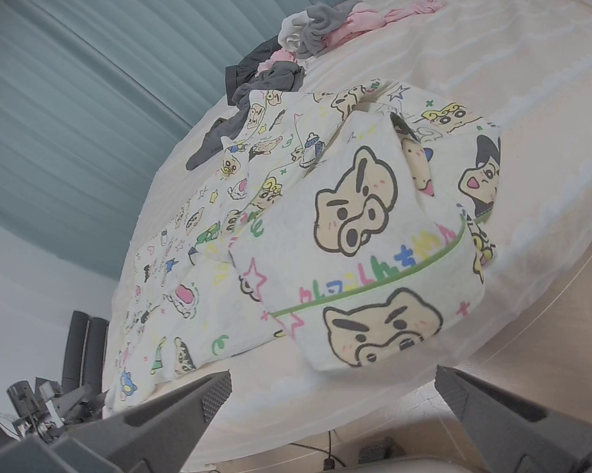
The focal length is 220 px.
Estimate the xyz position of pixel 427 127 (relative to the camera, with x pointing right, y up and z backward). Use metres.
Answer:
(0.093, 0.084, -0.137)

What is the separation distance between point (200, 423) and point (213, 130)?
54.8 cm

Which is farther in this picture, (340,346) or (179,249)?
(179,249)

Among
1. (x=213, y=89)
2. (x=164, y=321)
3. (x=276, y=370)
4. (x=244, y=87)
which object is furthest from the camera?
(x=213, y=89)

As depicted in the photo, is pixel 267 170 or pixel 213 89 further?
pixel 213 89

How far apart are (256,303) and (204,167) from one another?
0.443 m

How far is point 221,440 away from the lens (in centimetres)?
16.9

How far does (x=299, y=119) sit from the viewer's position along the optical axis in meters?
0.243

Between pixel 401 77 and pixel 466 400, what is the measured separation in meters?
0.309

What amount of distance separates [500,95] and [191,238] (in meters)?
0.401

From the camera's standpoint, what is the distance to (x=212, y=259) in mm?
205

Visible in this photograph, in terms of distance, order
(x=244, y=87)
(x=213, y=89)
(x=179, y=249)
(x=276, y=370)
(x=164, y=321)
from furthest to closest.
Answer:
1. (x=213, y=89)
2. (x=244, y=87)
3. (x=179, y=249)
4. (x=164, y=321)
5. (x=276, y=370)

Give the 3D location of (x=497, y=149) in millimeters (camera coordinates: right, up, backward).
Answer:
(123, 60, -99)

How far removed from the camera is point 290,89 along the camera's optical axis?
39.8 centimetres

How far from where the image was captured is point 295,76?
1.308 ft

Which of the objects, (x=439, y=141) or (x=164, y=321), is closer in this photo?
(x=439, y=141)

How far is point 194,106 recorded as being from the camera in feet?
4.382

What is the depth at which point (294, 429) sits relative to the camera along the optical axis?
0.160 meters

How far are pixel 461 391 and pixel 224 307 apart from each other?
0.163 metres

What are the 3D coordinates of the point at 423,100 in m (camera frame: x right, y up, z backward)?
(0.106, 0.123, -0.157)

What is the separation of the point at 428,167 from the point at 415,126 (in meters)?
0.056

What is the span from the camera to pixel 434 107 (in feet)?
0.476

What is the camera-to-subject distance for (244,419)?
14.8 centimetres
